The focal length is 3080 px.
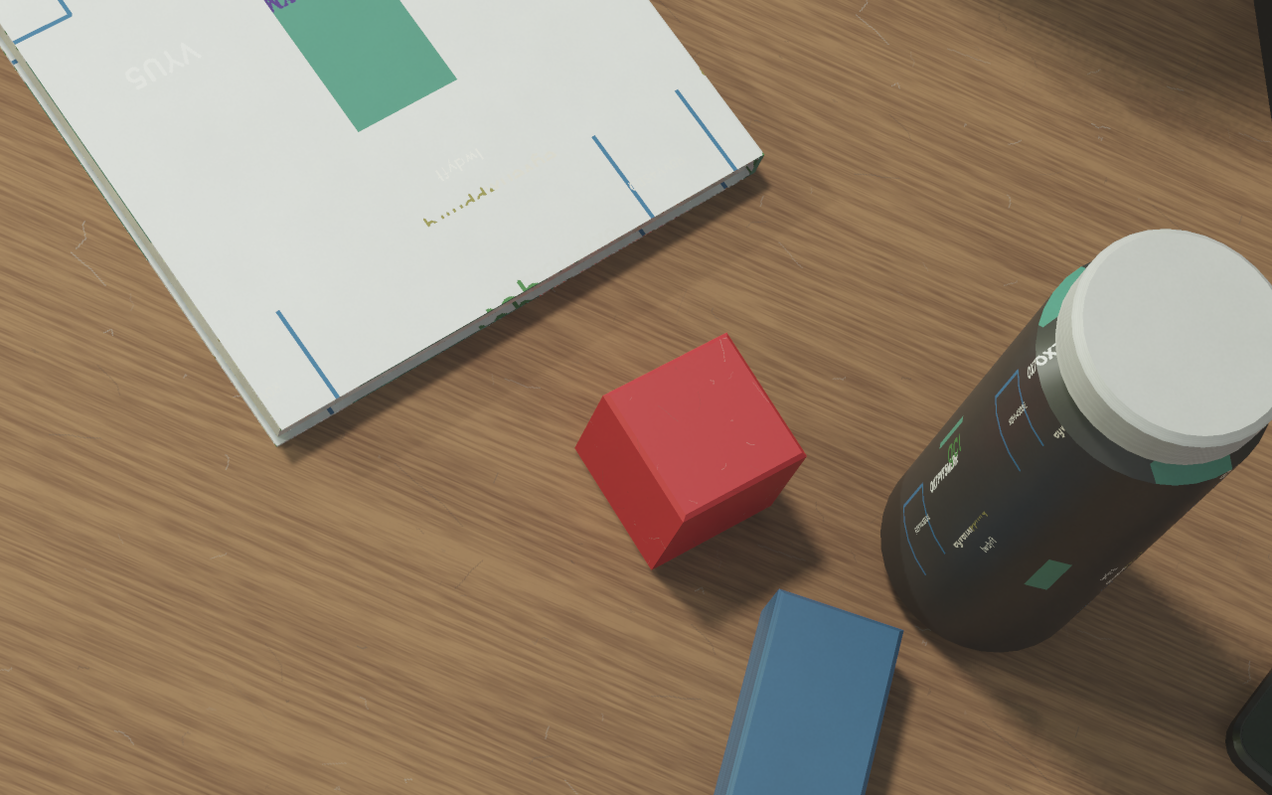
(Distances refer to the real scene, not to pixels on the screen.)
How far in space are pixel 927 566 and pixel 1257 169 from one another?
190 mm

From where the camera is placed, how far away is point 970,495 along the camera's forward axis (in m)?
0.77

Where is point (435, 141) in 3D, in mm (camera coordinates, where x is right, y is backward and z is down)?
(-55, -847, -71)

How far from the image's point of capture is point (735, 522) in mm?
832

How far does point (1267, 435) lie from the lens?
2.898 ft

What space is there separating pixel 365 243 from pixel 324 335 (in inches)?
1.17

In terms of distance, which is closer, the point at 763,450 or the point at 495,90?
the point at 763,450

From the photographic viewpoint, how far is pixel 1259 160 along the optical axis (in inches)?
36.19

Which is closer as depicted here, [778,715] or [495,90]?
[778,715]

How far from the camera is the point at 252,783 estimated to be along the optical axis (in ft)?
2.56

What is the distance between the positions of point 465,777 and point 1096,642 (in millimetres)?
182

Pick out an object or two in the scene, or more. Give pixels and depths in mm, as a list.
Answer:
- cube (689,450): 798 mm

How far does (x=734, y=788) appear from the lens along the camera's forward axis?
78.4 cm

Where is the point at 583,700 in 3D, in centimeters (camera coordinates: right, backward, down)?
(-1.4, -80.8, 7.9)

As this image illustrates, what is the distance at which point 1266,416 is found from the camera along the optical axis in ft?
2.32

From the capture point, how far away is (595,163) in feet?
2.81

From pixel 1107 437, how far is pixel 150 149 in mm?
277
